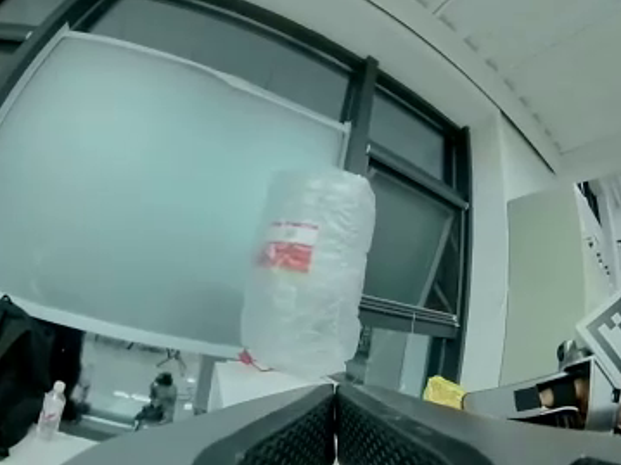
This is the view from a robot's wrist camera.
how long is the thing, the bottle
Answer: 0.477 metres
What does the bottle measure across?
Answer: 0.265 metres
